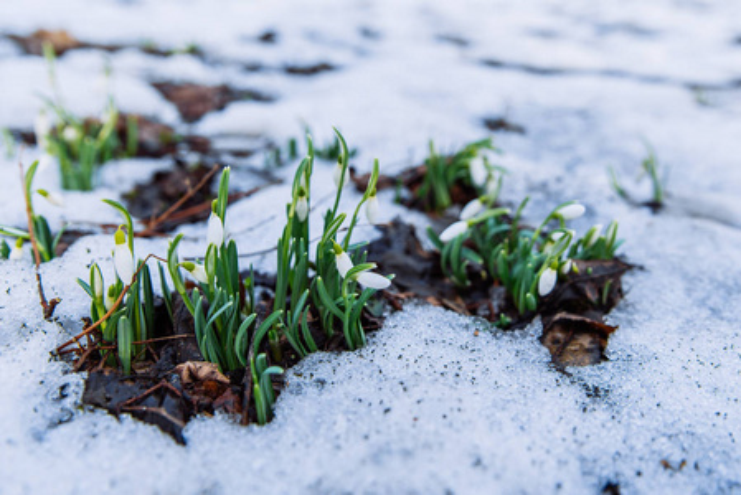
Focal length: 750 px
[request] What would a ruler say the dry stick located at (35, 251) is, lengthwise? Roughly is fine.
[reply] approx. 11 cm
